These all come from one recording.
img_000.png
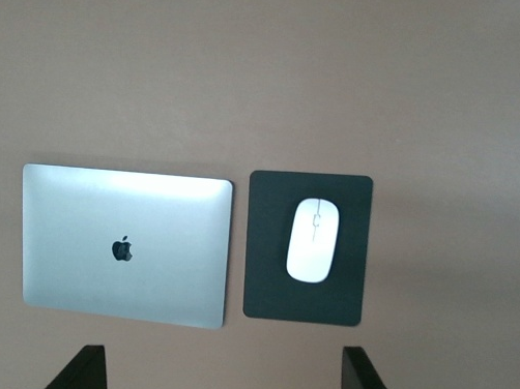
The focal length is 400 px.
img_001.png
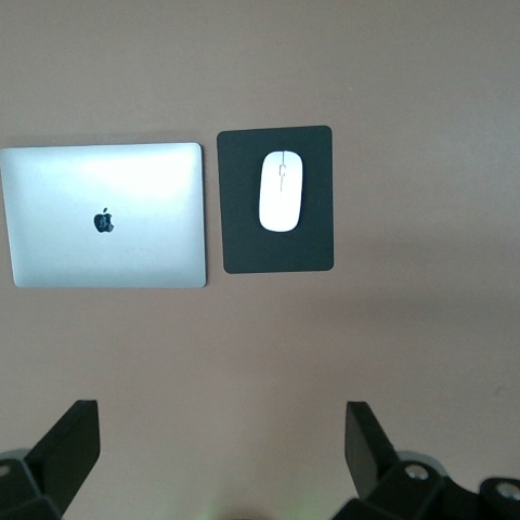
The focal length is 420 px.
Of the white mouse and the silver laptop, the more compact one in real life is the white mouse.
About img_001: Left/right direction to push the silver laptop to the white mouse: right.
